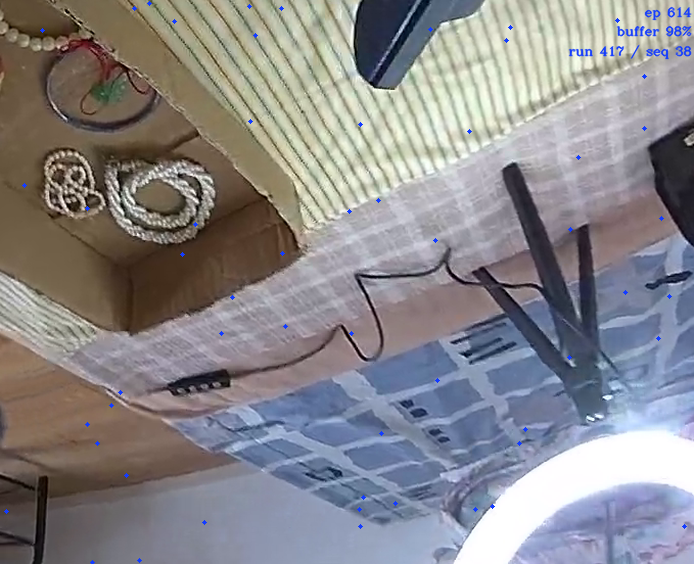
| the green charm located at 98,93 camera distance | 335 mm |
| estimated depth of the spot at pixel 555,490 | 416 mm |
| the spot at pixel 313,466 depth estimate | 1073 mm |
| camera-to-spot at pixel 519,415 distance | 1022 mm |
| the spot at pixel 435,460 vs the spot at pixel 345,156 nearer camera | the spot at pixel 345,156 |
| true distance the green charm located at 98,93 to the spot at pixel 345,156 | 172 mm |
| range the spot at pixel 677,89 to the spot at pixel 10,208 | 508 mm |
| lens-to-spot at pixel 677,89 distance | 435 mm |
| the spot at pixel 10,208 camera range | 379 mm |
